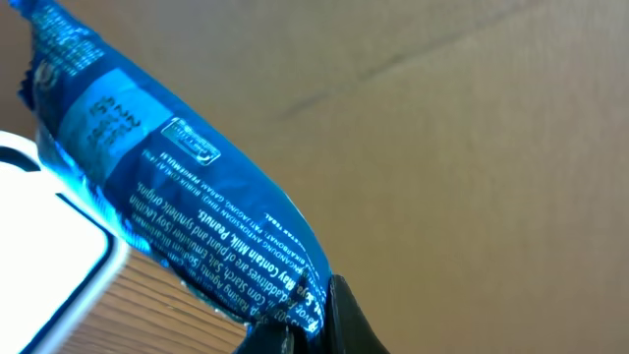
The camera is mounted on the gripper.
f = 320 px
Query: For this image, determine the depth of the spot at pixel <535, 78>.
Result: 0.189 metres.
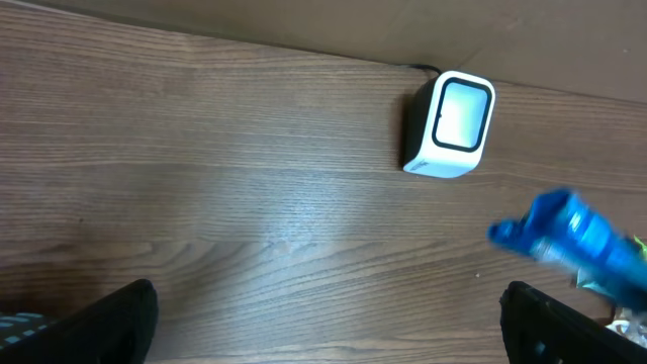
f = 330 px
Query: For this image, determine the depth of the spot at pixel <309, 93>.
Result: 0.440 metres.
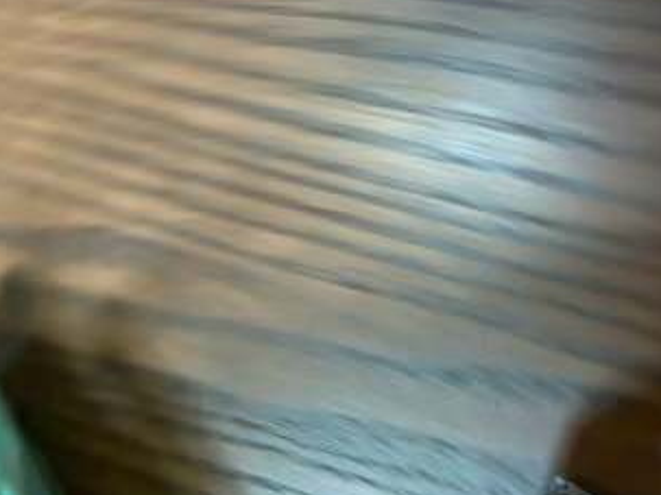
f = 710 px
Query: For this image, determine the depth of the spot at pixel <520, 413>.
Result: 0.108 metres.
